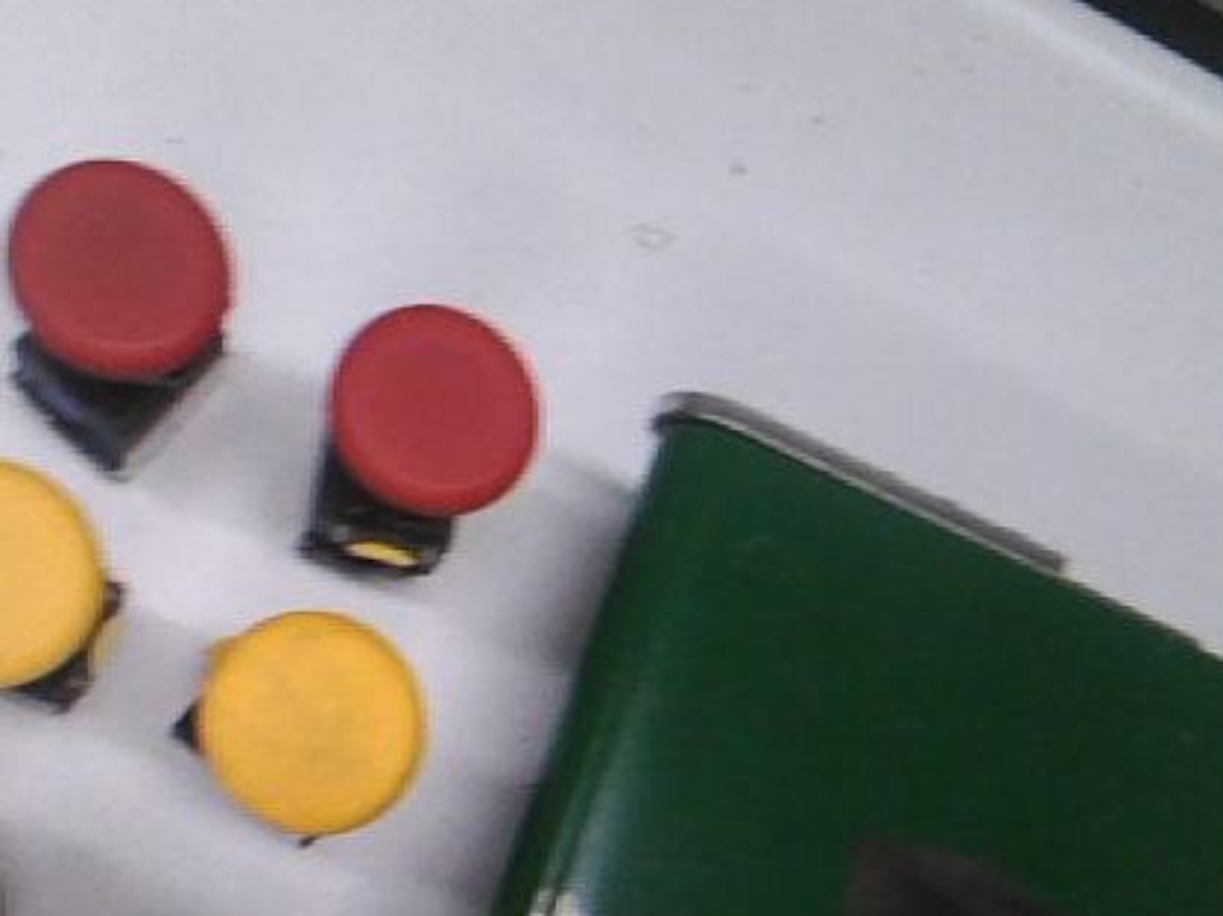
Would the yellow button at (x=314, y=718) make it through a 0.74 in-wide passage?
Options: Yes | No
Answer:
No
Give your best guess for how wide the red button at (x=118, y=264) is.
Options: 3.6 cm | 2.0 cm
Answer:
3.6 cm
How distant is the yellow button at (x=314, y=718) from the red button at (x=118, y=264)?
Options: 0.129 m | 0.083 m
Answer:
0.083 m
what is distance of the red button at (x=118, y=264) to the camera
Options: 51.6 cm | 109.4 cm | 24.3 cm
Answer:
24.3 cm
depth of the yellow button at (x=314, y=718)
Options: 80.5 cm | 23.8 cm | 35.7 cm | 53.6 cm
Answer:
23.8 cm
